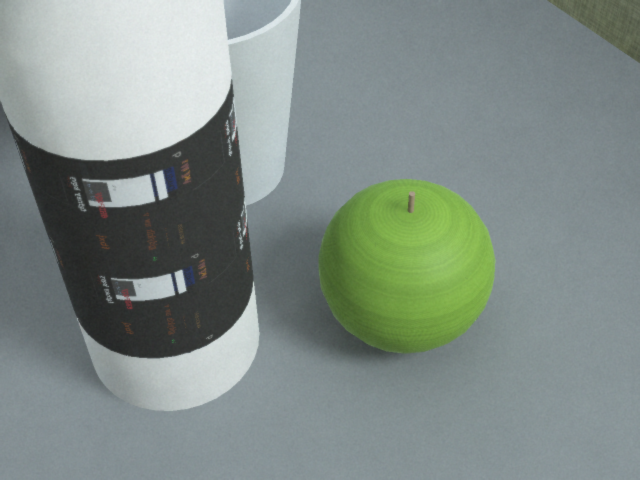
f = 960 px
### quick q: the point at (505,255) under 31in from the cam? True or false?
True.

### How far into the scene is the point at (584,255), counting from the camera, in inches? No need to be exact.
18

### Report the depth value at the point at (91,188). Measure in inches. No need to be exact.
12

